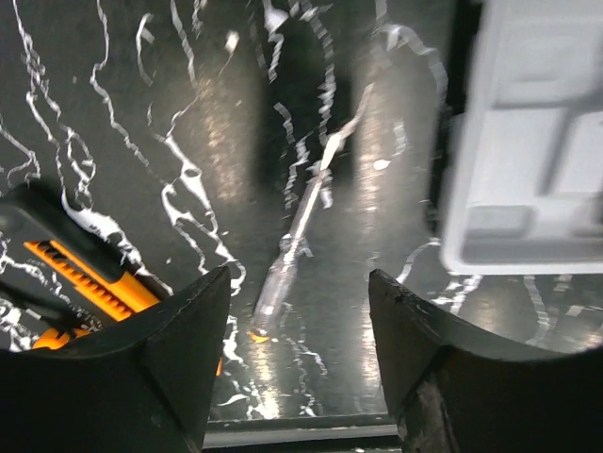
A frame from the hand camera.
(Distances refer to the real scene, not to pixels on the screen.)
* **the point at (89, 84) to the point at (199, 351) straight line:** 0.139 m
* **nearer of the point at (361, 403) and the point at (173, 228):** the point at (173, 228)
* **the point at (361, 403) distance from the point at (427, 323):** 0.212 m
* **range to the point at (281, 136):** 0.180 m
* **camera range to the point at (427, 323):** 0.089 m
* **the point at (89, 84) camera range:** 0.169 m
